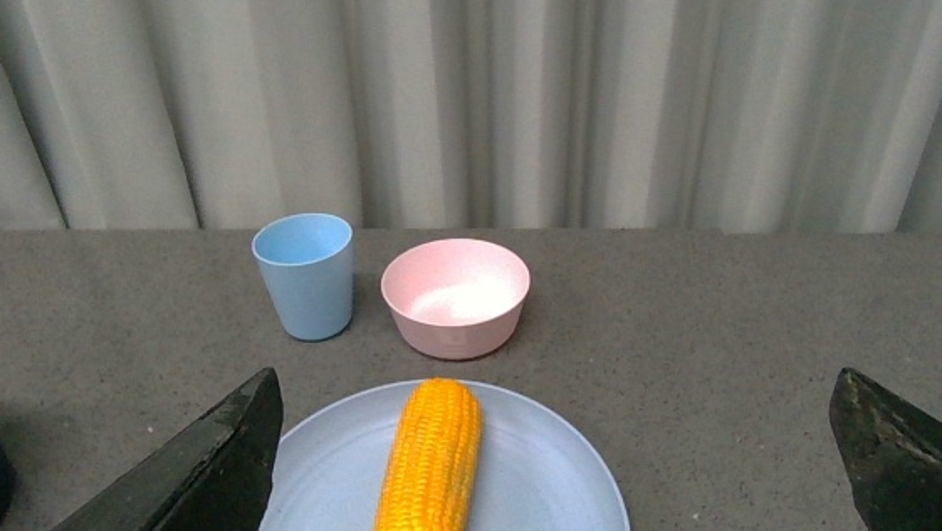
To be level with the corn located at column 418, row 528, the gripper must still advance 0.146 meters.
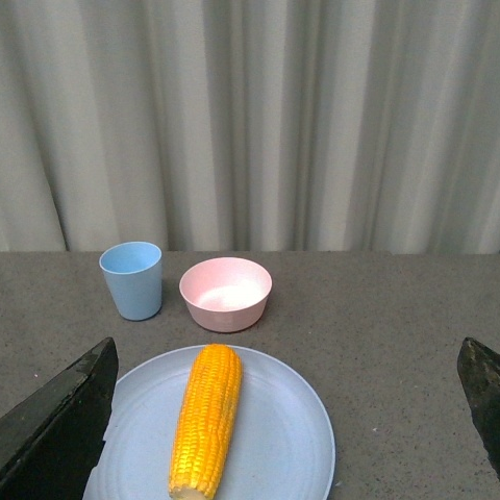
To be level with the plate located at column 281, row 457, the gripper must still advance 0.153 meters.
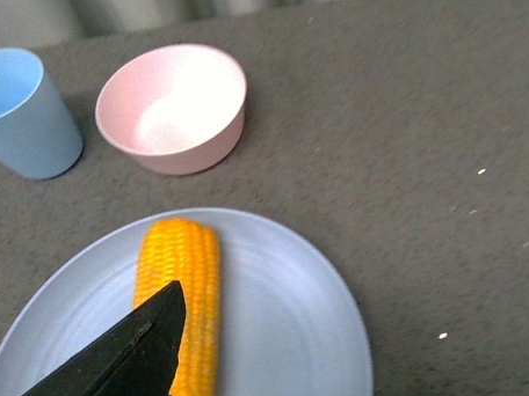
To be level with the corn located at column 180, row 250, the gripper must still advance 0.152 meters.
